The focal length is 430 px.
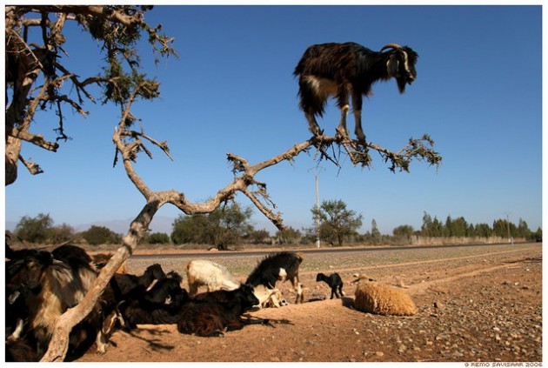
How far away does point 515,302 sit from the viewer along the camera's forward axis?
9.93 metres

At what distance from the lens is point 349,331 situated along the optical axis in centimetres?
738

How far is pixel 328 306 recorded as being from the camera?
9.19 metres

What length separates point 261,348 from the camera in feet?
20.5

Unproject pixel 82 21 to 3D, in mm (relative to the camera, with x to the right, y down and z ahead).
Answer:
(-2966, -2515, 6680)

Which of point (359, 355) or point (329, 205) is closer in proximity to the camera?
point (359, 355)

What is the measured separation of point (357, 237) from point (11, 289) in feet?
202

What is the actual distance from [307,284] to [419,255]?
815 inches

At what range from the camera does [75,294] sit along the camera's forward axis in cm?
579

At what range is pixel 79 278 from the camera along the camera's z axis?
19.9 feet

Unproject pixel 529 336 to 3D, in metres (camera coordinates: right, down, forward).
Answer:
(4.16, 2.48, 7.04)

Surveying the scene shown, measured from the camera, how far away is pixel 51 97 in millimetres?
6988

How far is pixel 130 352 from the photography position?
19.5 feet

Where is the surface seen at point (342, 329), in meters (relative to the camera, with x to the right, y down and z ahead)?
(1.18, 2.52, 7.50)

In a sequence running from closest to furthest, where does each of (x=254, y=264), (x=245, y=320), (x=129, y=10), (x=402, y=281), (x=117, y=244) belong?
1. (x=129, y=10)
2. (x=245, y=320)
3. (x=402, y=281)
4. (x=254, y=264)
5. (x=117, y=244)

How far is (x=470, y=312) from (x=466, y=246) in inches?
1941

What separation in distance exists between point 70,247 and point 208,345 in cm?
273

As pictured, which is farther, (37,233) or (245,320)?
(37,233)

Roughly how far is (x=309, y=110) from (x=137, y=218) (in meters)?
3.05

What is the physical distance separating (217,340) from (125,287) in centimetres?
201

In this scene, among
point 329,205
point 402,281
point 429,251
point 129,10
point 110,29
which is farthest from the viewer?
point 329,205

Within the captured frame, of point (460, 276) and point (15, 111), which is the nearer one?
point (15, 111)

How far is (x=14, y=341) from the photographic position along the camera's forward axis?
16.4 ft
